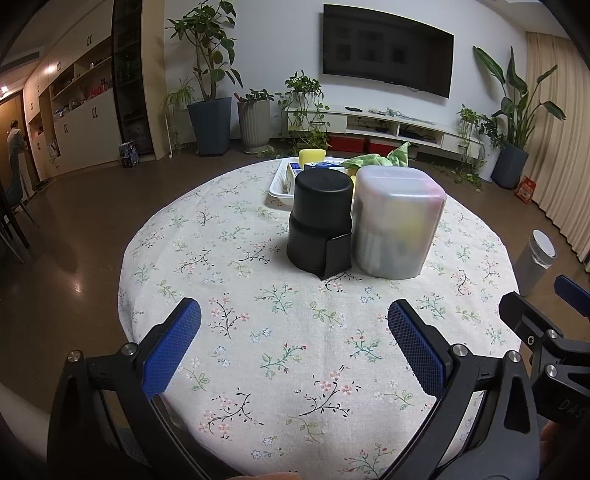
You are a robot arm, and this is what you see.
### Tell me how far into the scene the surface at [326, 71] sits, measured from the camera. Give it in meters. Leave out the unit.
1.693

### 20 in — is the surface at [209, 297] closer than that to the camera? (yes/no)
Yes.

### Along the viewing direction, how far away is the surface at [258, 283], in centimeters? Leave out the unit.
27.7

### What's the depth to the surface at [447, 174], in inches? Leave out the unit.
70.5

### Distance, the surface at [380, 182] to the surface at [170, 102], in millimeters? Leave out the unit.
2375

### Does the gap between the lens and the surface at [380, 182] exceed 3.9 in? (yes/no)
Yes.

